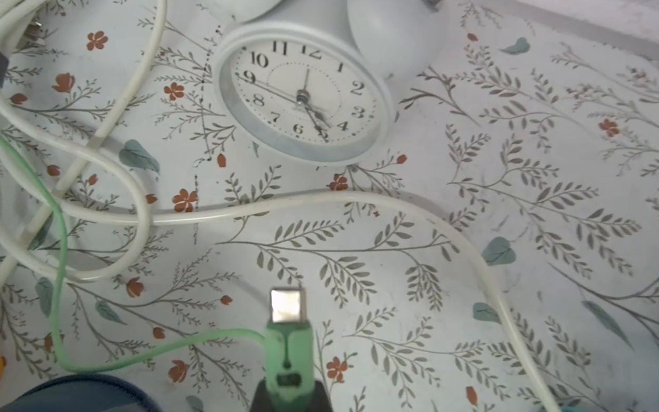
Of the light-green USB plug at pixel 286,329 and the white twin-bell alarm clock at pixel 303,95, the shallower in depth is the light-green USB plug.
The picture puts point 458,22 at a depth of 0.312 metres.
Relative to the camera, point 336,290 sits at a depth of 0.236 metres.
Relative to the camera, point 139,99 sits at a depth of 0.248 metres.
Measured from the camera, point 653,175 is 0.300 metres away.
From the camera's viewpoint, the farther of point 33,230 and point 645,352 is point 645,352.
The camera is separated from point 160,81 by 0.254 metres.
